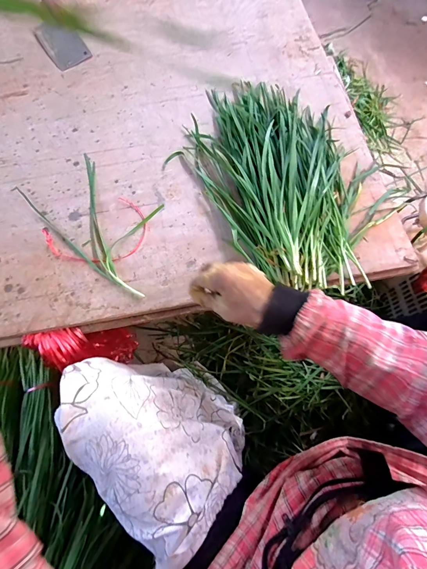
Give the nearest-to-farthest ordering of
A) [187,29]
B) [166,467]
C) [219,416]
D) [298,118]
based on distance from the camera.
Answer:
1. [166,467]
2. [219,416]
3. [298,118]
4. [187,29]

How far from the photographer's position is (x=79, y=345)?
1.588 feet

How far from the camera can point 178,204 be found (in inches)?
21.43

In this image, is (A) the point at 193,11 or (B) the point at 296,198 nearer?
(B) the point at 296,198

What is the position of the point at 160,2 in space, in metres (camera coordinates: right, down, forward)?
(-0.134, -0.716, 0.750)

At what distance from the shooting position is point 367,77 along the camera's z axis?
118.0 cm

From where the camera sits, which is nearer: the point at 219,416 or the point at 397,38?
the point at 219,416

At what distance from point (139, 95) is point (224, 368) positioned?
66.9 cm

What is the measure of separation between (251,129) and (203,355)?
0.55 metres

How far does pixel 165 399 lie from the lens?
424 mm

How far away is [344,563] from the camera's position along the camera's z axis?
233mm

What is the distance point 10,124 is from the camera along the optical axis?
632mm

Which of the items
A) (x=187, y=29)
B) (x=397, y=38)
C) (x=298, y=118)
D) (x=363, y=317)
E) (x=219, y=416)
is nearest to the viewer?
(x=363, y=317)

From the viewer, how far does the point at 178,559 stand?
340 mm

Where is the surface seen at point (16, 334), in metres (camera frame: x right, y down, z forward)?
(-0.314, 0.080, 0.471)

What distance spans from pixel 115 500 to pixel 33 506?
22.0cm

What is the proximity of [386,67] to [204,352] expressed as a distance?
1396 millimetres

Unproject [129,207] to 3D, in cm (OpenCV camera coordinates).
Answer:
(-15.6, -14.2, 54.6)

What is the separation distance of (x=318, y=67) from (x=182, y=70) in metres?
0.30

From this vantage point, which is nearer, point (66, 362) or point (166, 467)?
point (166, 467)

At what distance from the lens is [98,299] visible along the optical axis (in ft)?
1.58

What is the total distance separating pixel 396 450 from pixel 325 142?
530 millimetres

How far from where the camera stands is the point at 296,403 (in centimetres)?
67.4
